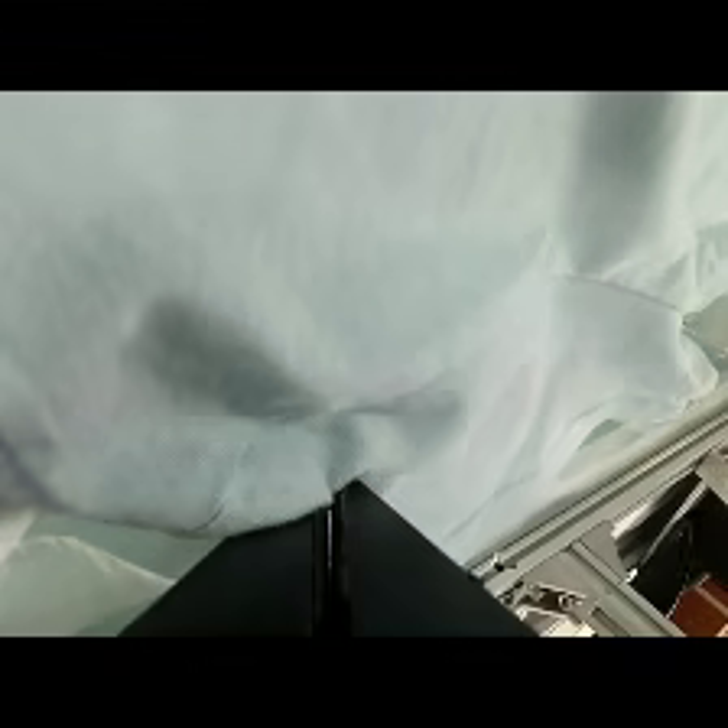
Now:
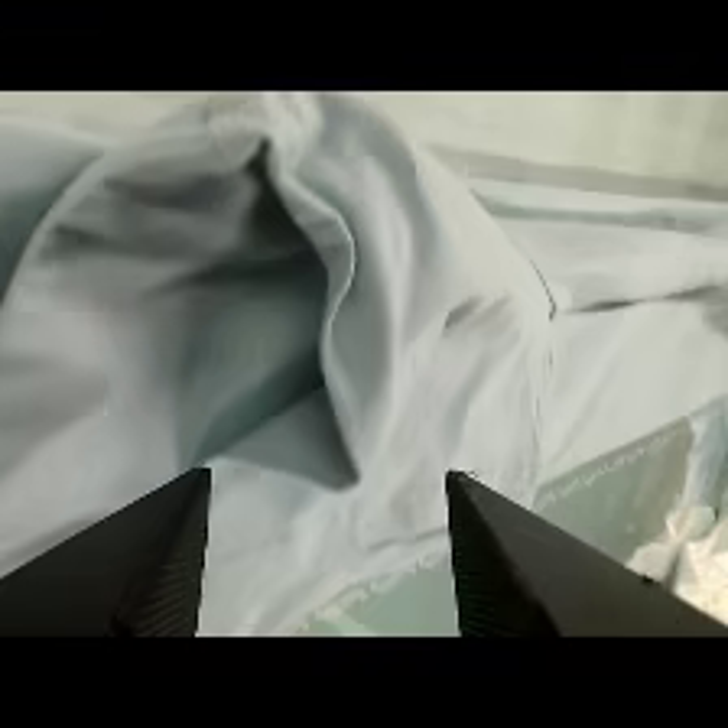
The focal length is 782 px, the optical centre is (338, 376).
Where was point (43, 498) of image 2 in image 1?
out of view
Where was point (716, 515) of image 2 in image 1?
out of view
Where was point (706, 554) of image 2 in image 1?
out of view
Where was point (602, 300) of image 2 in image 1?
out of view
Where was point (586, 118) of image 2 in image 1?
out of view
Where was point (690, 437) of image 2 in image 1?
out of view
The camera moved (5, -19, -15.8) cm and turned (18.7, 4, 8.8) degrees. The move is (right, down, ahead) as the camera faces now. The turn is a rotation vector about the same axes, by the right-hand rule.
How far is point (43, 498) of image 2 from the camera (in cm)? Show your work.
Same point in image 1: out of view, so can't triangulate
Depth: about 19.6 cm
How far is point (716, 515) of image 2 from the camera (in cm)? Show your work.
Same point in image 1: out of view, so can't triangulate
Depth: about 83.7 cm
